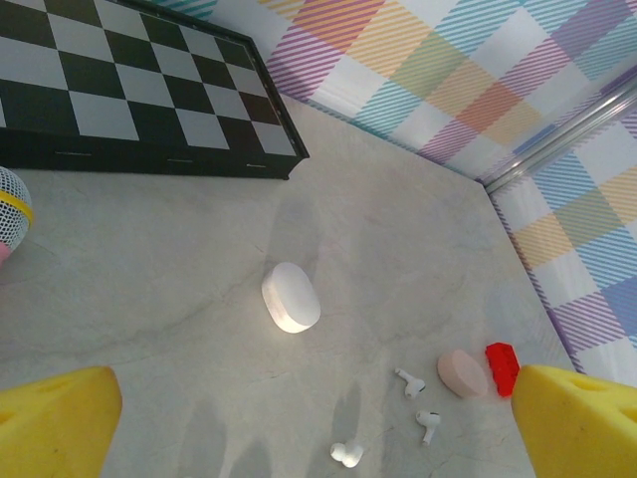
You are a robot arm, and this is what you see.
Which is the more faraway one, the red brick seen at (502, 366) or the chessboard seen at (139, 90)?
The red brick
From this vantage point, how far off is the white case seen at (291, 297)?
322 millimetres
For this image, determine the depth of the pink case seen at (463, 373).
412 millimetres
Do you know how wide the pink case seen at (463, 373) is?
59 millimetres
